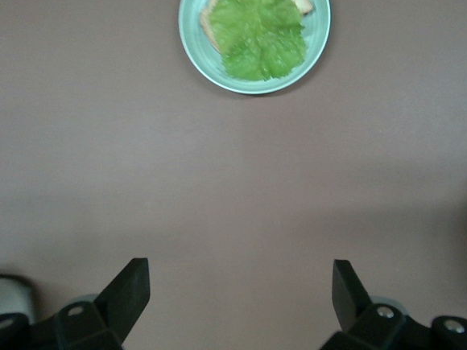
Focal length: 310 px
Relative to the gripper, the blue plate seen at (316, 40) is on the right.
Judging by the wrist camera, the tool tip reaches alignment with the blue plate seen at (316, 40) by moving up.
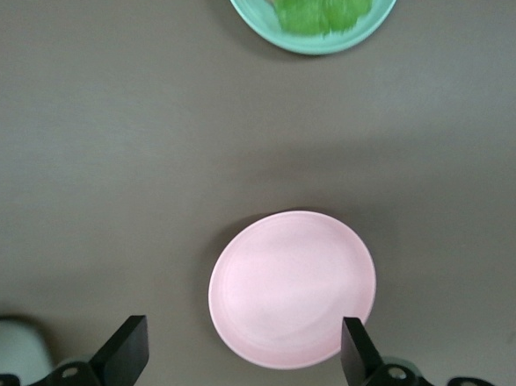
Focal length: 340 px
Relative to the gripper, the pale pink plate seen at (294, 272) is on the right.
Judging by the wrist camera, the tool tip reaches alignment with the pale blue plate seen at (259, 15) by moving up.
